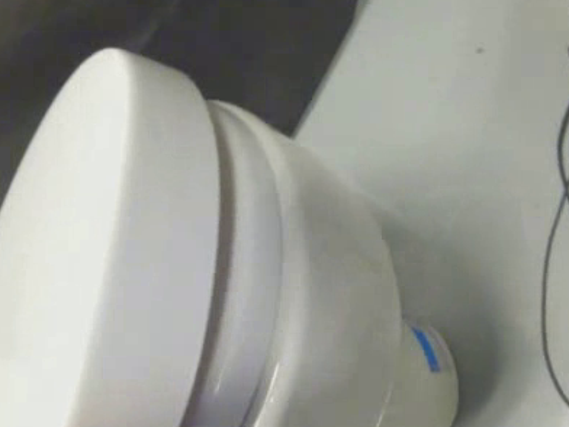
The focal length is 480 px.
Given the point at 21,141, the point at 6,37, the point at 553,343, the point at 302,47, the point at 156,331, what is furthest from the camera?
the point at 302,47

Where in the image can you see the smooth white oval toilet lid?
(93, 298)

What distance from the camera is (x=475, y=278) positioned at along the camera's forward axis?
0.442m

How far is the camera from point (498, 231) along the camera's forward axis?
0.448 metres

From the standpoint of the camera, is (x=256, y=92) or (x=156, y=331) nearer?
(x=156, y=331)

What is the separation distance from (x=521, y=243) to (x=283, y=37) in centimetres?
49.3

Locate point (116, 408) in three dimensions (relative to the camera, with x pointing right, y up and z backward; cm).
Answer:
(-4.3, -5.8, -10.9)

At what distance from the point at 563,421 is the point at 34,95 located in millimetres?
694

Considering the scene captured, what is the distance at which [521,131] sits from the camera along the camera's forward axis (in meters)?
0.478

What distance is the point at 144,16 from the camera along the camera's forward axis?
0.579m

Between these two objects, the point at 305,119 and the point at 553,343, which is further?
the point at 305,119

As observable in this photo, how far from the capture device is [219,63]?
665 millimetres

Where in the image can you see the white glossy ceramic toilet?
(318,356)

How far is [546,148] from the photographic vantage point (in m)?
0.442

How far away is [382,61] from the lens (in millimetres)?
716

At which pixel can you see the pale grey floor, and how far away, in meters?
(463, 124), 0.544 meters

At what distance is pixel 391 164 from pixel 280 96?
0.242 meters

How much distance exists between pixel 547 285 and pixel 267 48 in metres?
0.536

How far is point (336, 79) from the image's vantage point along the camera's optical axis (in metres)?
0.768

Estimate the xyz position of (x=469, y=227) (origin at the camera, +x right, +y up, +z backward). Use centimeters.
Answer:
(19.4, -0.7, -47.4)
